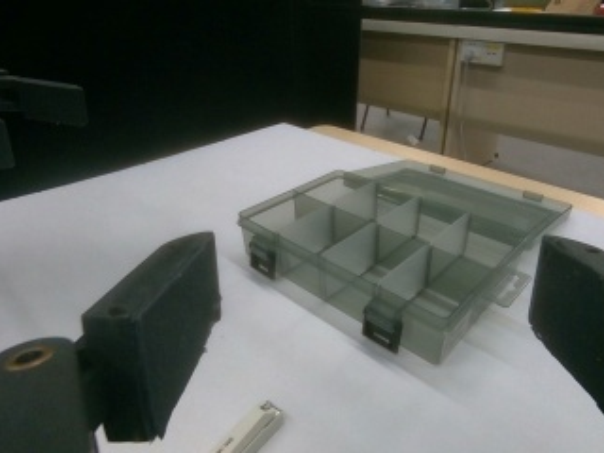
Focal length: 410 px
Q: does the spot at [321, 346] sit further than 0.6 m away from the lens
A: Nope.
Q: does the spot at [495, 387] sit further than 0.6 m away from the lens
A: Nope.
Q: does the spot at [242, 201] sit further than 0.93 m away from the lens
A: Nope.
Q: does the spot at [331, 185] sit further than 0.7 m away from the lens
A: Nope.
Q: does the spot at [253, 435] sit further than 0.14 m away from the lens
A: Yep.
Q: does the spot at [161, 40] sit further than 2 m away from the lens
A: Nope.
